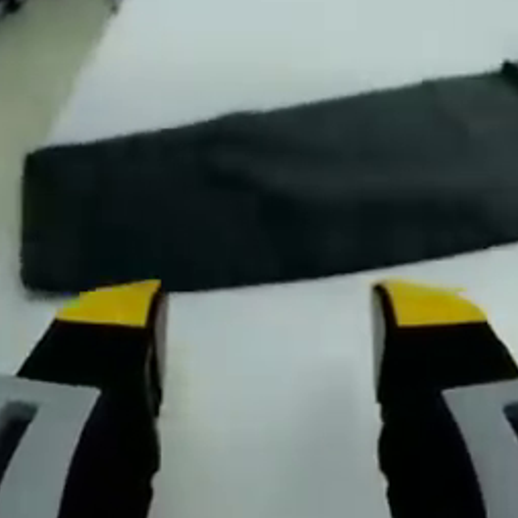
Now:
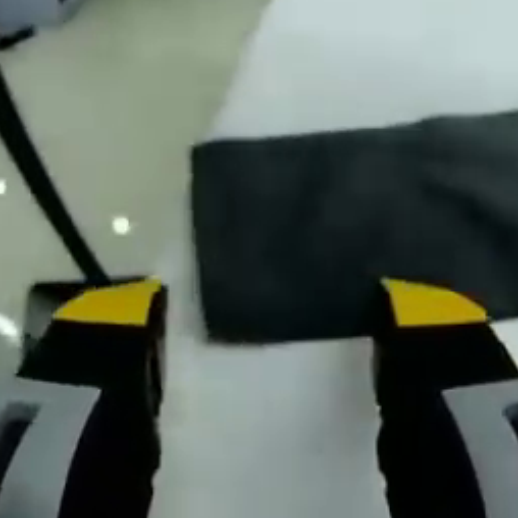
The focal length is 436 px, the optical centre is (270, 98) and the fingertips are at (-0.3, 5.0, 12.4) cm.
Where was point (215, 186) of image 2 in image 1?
[40, 188]
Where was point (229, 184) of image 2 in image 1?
[53, 185]
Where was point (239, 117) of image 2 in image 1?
[73, 124]
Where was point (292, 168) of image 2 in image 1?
[107, 166]
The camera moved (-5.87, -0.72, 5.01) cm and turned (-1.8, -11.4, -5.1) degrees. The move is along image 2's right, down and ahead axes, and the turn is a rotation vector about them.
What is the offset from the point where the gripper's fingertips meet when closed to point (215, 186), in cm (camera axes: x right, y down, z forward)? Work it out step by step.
Match in image 1: (40, 188)
Lens distortion: too large to triangulate
Depth ≈ 17.7 cm
Right of the camera = (x − centre x) × depth / focal length = (215 − 270) × 17.7 / 436 = -2.2 cm
Down from the camera = (y − centre y) × depth / focal length = (186 − 98) × 17.7 / 436 = 3.6 cm
From the fingertips = (right, down, depth) − fingertips = (-2.2, 3.6, 17.7) − (-0.3, 5.0, 12.4) = (-1.9, -1.4, 5.3) cm
Would closing now pinch that exact spot? no
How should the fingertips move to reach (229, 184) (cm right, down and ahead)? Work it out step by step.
Match in image 1: (53, 185)
Lens distortion: too large to triangulate
Depth ≈ 17.9 cm
Right of the camera = (x − centre x) × depth / focal length = (229 − 270) × 17.9 / 436 = -1.7 cm
Down from the camera = (y − centre y) × depth / focal length = (184 − 98) × 17.9 / 436 = 3.5 cm
From the fingertips = (right, down, depth) − fingertips = (-1.7, 3.5, 17.9) − (-0.3, 5.0, 12.4) = (-1.4, -1.5, 5.5) cm
Would closing now pinch that exact spot? no
